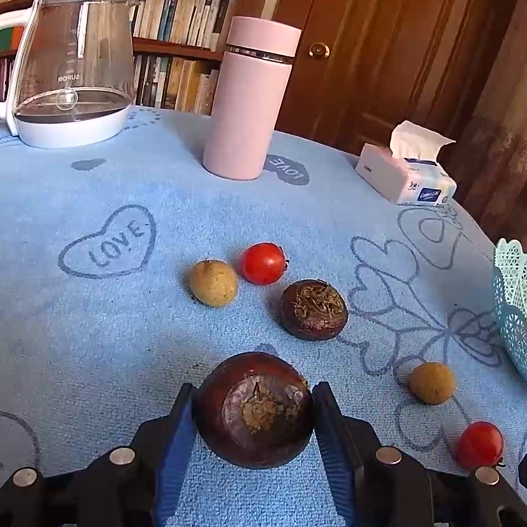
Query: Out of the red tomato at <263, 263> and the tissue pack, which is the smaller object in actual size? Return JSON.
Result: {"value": "red tomato"}
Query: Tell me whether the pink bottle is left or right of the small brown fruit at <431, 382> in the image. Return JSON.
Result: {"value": "left"}
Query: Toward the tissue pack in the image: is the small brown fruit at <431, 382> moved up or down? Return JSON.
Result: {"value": "up"}
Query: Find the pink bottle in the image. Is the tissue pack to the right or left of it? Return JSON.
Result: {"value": "right"}
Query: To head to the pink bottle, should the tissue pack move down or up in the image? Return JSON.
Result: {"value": "up"}
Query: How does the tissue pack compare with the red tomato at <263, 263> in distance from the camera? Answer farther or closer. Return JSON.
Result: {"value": "farther"}
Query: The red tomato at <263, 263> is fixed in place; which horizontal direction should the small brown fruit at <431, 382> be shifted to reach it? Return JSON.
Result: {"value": "left"}
